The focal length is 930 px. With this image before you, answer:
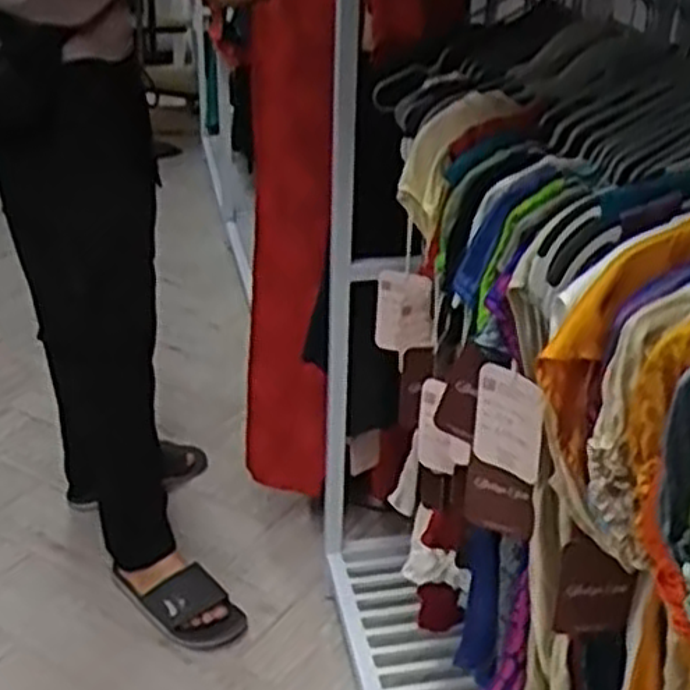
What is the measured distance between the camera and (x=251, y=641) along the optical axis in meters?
1.432

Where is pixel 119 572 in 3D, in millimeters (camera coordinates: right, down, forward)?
(-360, 362, 1480)

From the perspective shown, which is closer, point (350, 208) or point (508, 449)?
point (508, 449)

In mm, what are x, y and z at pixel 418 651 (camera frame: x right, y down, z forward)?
(105, 435, 1319)

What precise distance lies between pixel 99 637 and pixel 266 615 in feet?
0.845

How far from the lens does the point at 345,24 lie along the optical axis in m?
1.168

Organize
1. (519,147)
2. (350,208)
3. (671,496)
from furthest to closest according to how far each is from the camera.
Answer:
(350,208) > (519,147) > (671,496)

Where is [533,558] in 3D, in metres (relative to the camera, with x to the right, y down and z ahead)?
(0.154, 0.174, 0.759)

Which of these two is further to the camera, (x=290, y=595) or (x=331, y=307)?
(x=290, y=595)

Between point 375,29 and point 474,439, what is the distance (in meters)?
0.676

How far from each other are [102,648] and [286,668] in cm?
27.3

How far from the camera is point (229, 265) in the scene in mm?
2912

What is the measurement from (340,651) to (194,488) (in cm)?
46.9

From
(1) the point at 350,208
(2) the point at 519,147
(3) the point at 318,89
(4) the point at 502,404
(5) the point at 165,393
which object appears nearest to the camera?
(4) the point at 502,404

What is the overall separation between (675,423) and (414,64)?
70.9 cm

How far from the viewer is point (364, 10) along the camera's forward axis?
118.2 cm

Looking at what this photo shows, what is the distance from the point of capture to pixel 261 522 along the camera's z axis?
1703 millimetres

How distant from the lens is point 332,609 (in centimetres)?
149.3

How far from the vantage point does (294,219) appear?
1.506 metres

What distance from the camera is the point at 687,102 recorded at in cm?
74.0

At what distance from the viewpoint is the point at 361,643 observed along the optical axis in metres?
1.330

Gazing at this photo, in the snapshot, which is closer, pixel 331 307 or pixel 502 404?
pixel 502 404

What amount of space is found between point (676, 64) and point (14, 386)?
5.615 ft
